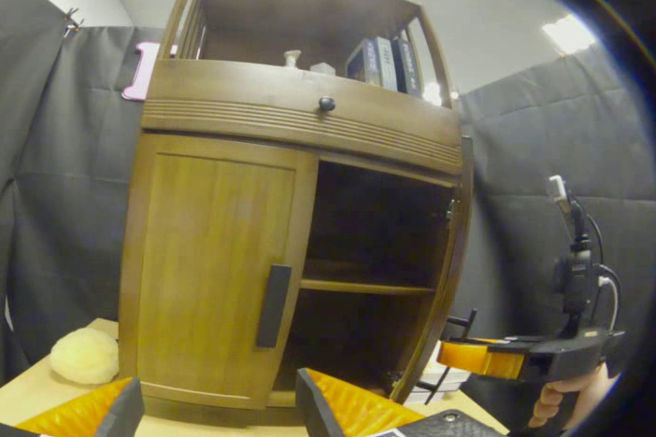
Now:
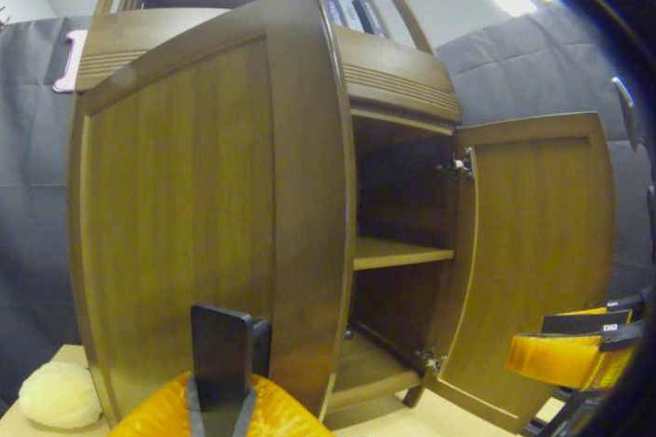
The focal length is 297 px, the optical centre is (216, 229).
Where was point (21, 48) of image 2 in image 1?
[95, 52]
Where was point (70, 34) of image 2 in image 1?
[140, 45]
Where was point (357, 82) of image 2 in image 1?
[352, 135]
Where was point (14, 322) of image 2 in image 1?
[59, 291]
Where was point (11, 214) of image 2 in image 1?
[76, 202]
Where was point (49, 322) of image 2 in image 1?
[89, 296]
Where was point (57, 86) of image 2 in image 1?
[126, 93]
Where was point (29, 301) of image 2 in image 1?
[77, 275]
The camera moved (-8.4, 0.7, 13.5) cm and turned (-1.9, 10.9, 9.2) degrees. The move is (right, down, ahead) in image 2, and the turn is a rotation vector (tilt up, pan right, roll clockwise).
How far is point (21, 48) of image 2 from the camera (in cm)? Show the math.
Same point in image 1: (95, 52)
Lens distortion: too large to triangulate
Depth by eye ≈ 72.4 cm
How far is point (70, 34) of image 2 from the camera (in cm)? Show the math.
Same point in image 1: (140, 45)
Lens distortion: too large to triangulate
Depth by eye ≈ 78.1 cm
